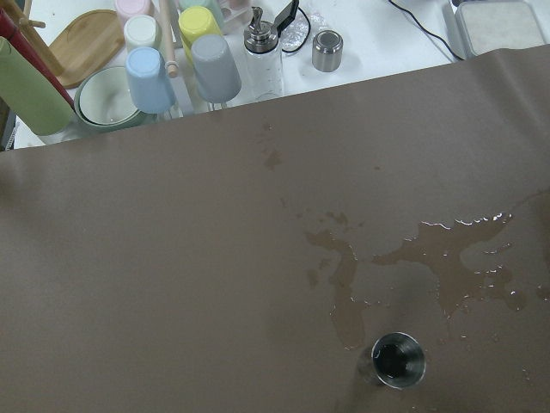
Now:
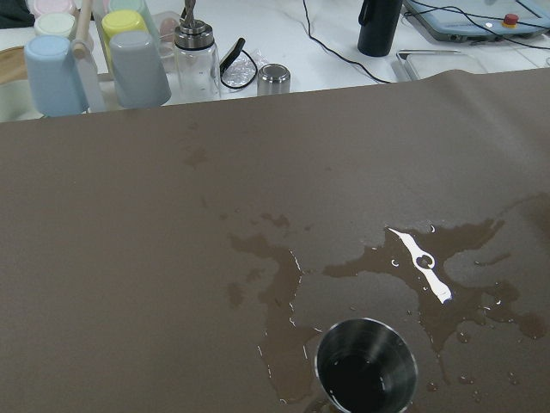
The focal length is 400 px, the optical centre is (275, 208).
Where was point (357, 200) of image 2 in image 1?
[399, 197]
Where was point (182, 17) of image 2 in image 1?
[251, 25]
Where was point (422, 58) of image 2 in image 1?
[473, 8]
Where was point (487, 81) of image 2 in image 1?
[529, 59]
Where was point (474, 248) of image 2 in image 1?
[486, 239]
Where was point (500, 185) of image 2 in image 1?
[518, 180]
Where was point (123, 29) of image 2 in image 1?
[199, 32]
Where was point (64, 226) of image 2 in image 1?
[189, 226]
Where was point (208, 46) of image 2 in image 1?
[274, 48]
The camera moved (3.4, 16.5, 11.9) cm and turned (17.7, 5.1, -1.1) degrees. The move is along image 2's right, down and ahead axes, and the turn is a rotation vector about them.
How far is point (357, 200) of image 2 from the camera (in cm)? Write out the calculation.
In image 1: (399, 197)
Lens distortion: small
Corrected for the turn = (399, 197) rotated by (-17.7, -5.1, 1.1) degrees = (364, 325)
Shift in y = 325 - 200 = 125 px
Pixels from centre = 325 - 208 = 117 px
Depth = (focal length * move down - pixels from centre * move ahead) / shift = (400 * 16.5 - 117 * 11.9) / 125 = (6600 - 1392.3) / 125 = 5207.7 / 125 = 41.7 cm
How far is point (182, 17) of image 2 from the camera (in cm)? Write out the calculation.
In image 1: (251, 25)
Lens distortion: small
Corrected for the turn = (251, 25) rotated by (-17.7, -5.1, 1.1) degrees = (220, 158)
Shift in y = 158 - 17 = 141 px
Pixels from centre = 158 - 208 = -50 px
Depth = (focal length * move down - pixels from centre * move ahead) / shift = (400 * 16.5 - (-50) * 11.9) / 141 = (6600 - (-595)) / 141 = 7195 / 141 = 51.0 cm
